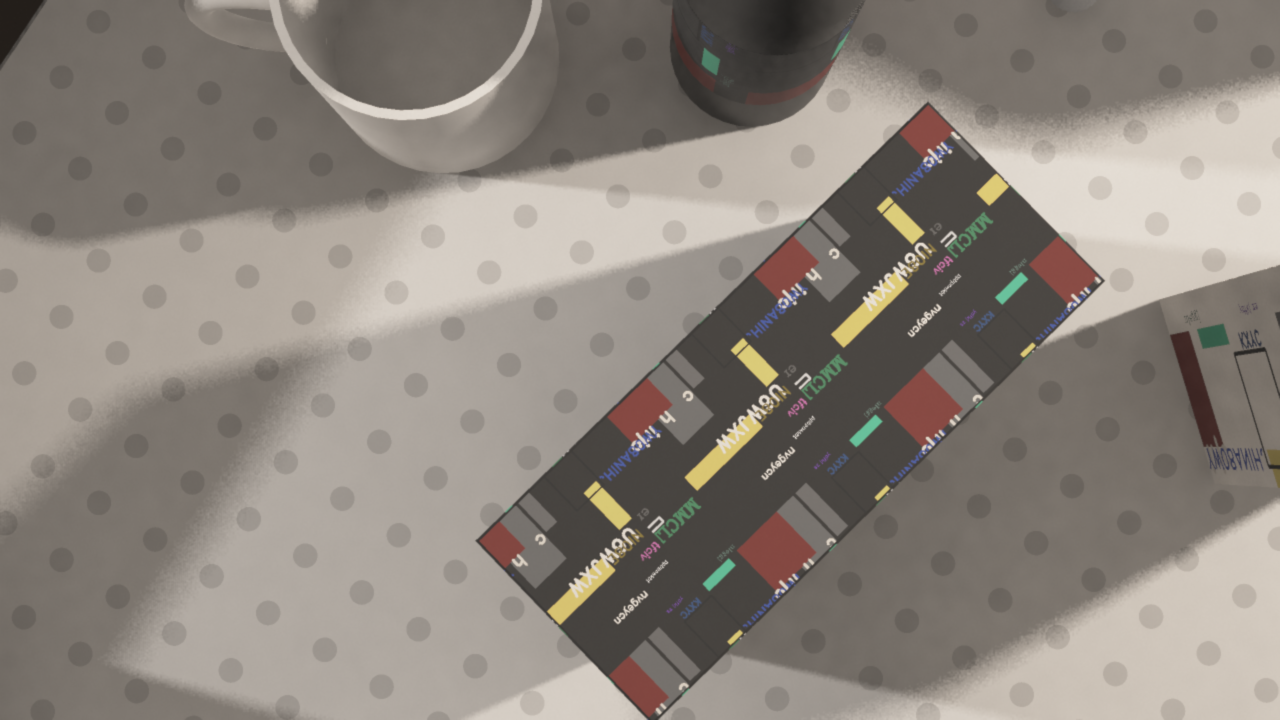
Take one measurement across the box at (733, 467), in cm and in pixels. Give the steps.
Actual size ≈ 15.7 cm
Edges: (564, 632), (1017, 192)
Apparent size = √((1017 − 564)² + (632 − 192)²) = 632 px
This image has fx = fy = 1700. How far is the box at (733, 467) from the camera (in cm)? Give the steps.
Distance = focal length × actual size ÷ apparent size = 1700 × 15.7 ÷ 632 = 42.2 cm
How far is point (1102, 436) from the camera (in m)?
0.620
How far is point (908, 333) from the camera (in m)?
0.423
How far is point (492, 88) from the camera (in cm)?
52.4
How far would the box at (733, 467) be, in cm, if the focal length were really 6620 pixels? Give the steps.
Distance = focal length × actual size ÷ apparent size = 6620 × 15.7 ÷ 632 = 164.5 cm
